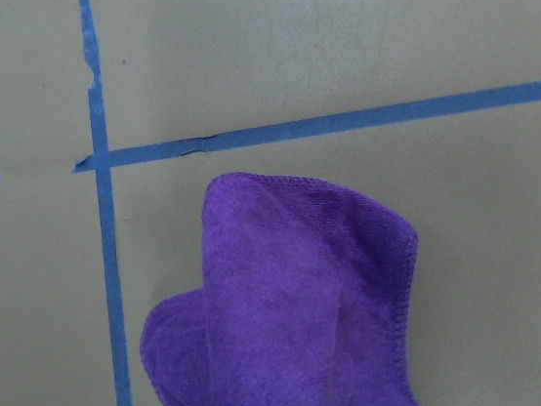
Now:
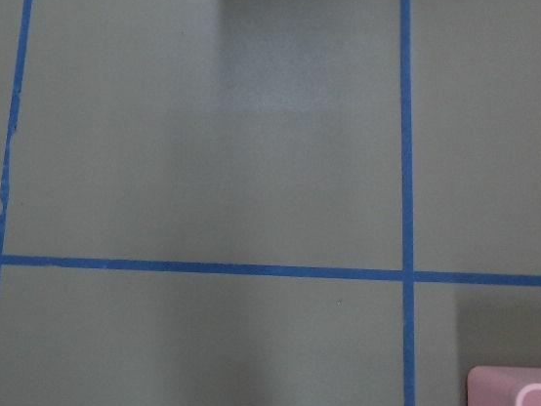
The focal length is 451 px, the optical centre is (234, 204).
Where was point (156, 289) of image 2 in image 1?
[391, 157]
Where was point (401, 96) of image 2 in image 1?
out of view
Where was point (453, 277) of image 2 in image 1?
out of view
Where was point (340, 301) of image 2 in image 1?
out of view
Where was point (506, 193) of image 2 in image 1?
out of view
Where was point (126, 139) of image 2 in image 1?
out of view
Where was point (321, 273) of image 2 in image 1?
out of view
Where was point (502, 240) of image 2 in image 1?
out of view
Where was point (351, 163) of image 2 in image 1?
out of view
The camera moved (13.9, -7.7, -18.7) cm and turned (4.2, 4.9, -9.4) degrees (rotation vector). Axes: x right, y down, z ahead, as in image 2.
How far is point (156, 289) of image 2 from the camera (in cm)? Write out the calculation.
Match in image 1: (391, 157)
Lens distortion: small
Without the rotation = (391, 157) rotated by (-4.2, -4.9, 9.4) degrees = (351, 213)
Parallax in x = 351 − 156 = 195 px
Pixels from centre = 351 − 234 = 117 px
Depth = (focal length × move right − pixels from centre × move ahead) ÷ parallax = (451 × 13.9 − 117 × (-18.7)) ÷ 195 = (6268.9 − (-2187.9)) ÷ 195 = 8456.8 ÷ 195 = 43.4 cm
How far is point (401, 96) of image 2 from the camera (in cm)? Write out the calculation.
Match in image 1: out of view, so can't triangulate
Depth by eye ≈ 44.3 cm
